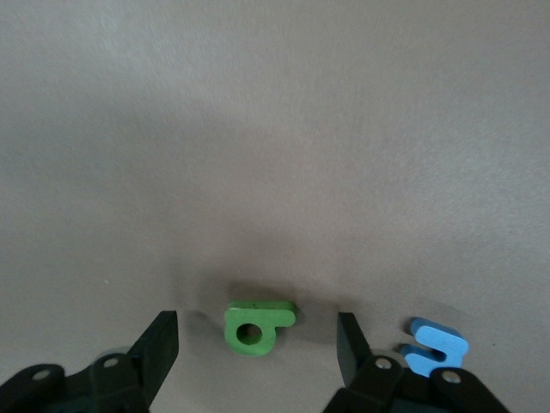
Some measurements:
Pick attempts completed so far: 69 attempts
Distance from camera to the blue letter @ column 436, row 347: does it exceed 69 mm?
Yes
How much distance separates the camera from point column 463, row 342? [millimetres]
142 mm
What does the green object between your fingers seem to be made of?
Plastic or foam
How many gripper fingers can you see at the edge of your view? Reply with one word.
Two
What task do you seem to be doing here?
I seem to be getting ready to pick up a small toy piece from the flat surface.
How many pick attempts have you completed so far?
I have completed 69 attempts so far.
Tell me the distance from the viewpoint to point column 371, row 154. [millimetres]
140 mm
